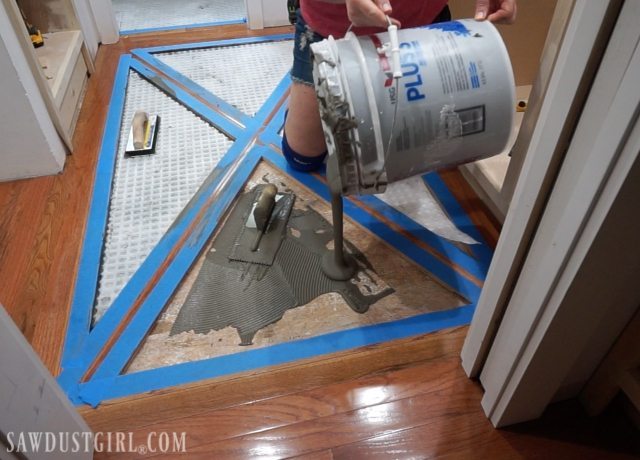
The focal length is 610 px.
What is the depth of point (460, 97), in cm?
111.9
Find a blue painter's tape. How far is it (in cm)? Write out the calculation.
Pixel: (272, 356)
Edge pixels: (80, 395), (470, 314)
Apparent span = sqrt((470 - 80)^2 + (395 - 314)^2) = 398 px
Physical span ≈ 84.7 cm
Depth = focal length * physical span / apparent span = 610 * 84.7 / 398 = 129.8 cm
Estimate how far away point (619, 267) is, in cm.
91.7
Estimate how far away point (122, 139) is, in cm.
187.9
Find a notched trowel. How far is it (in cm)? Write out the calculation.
Pixel: (263, 226)
Edge pixels: (248, 261), (277, 188)
Apparent span = sqrt((277 - 248)^2 + (261 - 188)^2) = 79 px
Physical span ≈ 19.8 cm
Depth = focal length * physical span / apparent span = 610 * 19.8 / 79 = 152.9 cm
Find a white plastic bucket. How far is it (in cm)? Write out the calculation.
Pixel: (423, 97)
Edge pixels: (323, 125), (511, 75)
Apparent span = sqrt((511 - 323)^2 + (125 - 75)^2) = 195 px
Physical span ≈ 35.5 cm
Depth = focal length * physical span / apparent span = 610 * 35.5 / 195 = 111.1 cm
